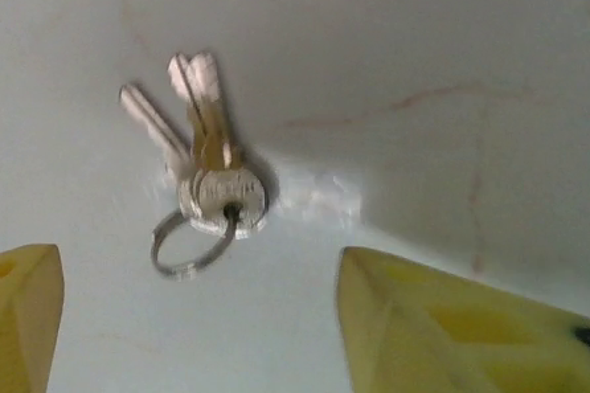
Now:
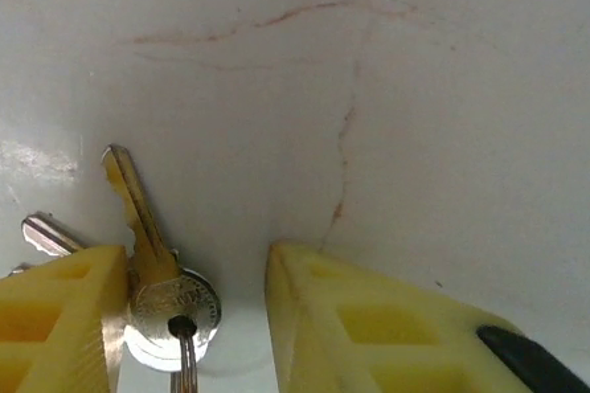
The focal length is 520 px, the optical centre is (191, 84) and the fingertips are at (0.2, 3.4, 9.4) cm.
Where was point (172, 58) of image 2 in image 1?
[312, 136]
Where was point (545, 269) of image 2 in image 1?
out of view
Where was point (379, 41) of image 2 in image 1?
[495, 119]
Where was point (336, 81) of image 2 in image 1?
[458, 152]
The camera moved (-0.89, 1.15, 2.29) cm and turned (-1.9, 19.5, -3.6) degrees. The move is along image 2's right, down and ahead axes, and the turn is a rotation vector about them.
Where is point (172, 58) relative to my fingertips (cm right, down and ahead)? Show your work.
Same point in image 1: (312, 136)
Lens distortion: small
Without the rotation = (312, 136) rotated by (1.9, -19.5, 3.6) degrees = (130, 119)
Parallax in y = 119 - 58 = 61 px
Pixels from centre = 119 - 84 = 35 px
Depth = (focal length · move down - pixels from centre · move ahead) / parallax = (520 · 1.15 - 35 · 2.29) / 61 = (598 - 80.15) / 61 = 517.85 / 61 = 8.5 cm
Right of the camera = (x - centre x) · depth / focal length = (172 - 191) · 8.5 / 520 = -0.3 cm
Down from the camera = (y - centre y) · depth / focal length = (58 - 84) · 8.5 / 520 = -0.4 cm
From the fingertips = (right, down, depth) - fingertips = (-0.3, -0.4, 8.5) - (0.2, 3.4, 9.4) = (-0.5, -3.8, -0.9) cm
Between the fingers? no
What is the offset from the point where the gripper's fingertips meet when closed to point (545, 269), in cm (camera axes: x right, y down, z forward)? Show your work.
Same point in image 1: out of view, so can't triangulate
Depth by eye ≈ 8.5 cm
Right of the camera = (x - centre x) · depth / focal length = (545 - 191) · 8.5 / 520 = 5.8 cm
Down from the camera = (y - centre y) · depth / focal length = (269 - 84) · 8.5 / 520 = 3.0 cm
From the fingertips = (right, down, depth) - fingertips = (5.8, 3.0, 8.5) - (0.2, 3.4, 9.4) = (5.6, -0.4, -0.9) cm
Between the fingers? no
